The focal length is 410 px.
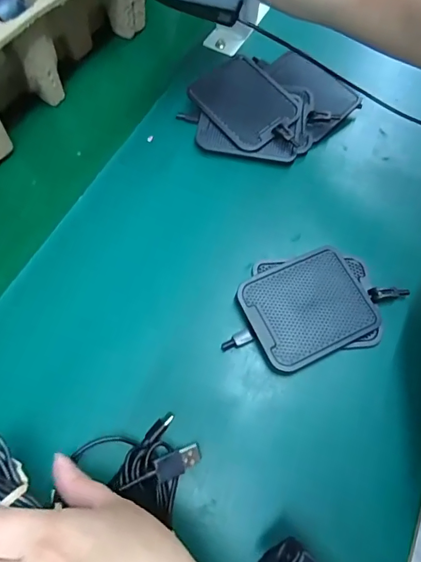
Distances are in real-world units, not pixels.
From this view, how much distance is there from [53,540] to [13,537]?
2.2 centimetres

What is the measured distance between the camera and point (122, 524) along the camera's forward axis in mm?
230

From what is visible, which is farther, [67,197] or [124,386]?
[67,197]

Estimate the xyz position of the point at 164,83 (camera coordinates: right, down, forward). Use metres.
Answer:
(-0.060, -0.253, 0.504)

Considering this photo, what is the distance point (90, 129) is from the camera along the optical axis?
0.455m

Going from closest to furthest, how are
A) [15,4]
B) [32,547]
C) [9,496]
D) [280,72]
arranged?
[32,547] → [9,496] → [15,4] → [280,72]

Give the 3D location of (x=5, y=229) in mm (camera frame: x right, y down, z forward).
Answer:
(-222, -58, 452)

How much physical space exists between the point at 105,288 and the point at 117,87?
0.251m

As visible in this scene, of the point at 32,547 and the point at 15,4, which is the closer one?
the point at 32,547

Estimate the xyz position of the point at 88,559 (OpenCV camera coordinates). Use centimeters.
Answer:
(-5.7, 12.9, 21.3)

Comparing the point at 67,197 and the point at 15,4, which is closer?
the point at 15,4

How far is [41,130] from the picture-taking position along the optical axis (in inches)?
16.52

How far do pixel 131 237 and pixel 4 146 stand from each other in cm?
14.5

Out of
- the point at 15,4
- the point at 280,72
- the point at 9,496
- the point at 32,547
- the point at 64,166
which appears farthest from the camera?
the point at 64,166

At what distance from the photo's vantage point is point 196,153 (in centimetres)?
41.2

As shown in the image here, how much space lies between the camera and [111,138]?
0.473 meters

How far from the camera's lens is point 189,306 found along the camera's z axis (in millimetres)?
414

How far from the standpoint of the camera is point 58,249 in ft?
1.283

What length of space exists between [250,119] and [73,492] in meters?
0.333

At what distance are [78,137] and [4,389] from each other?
0.264 meters

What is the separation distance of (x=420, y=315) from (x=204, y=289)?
0.203m

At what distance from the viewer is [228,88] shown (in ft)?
1.321

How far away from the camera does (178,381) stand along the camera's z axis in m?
0.385
